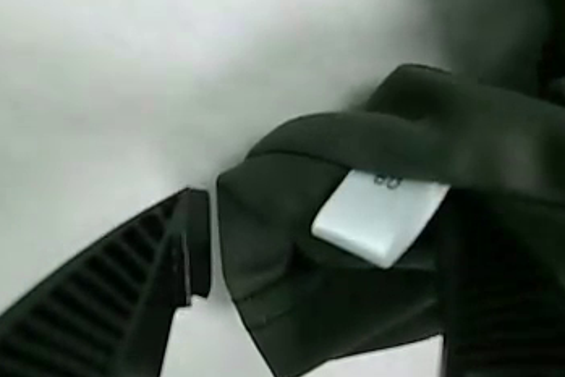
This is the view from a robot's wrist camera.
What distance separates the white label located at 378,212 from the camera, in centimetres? The depth is 11.6 cm.
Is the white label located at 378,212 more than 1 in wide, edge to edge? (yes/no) No.
